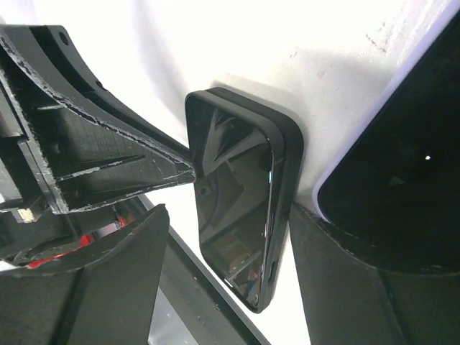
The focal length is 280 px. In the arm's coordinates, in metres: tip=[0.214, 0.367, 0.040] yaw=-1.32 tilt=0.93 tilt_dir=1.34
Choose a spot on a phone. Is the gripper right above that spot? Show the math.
Phone: pixel (246, 146)
Where the gripper would land: (243, 201)
Gap right in the picture ~ 0.003 m
Gap up in the picture ~ 0.034 m
Picture right, in the arm's axes = (cos(yaw), sin(yaw)) = (cos(-1.32), sin(-1.32)) = (0.248, -0.969)
Picture up, in the arm's axes = (-sin(yaw), cos(yaw)) = (0.969, 0.248)
Move = gap right * picture right + gap up * picture up = 0.003 * (0.248, -0.969) + 0.034 * (0.969, 0.248) = (0.034, 0.006) m
Target = tip + move = (0.214, 0.367) + (0.034, 0.006) = (0.248, 0.373) m
Length of the move = sqrt(0.034**2 + 0.006**2) = 0.035 m
Lined up (within 0.02 m)? 0.035 >= 0.02, so no
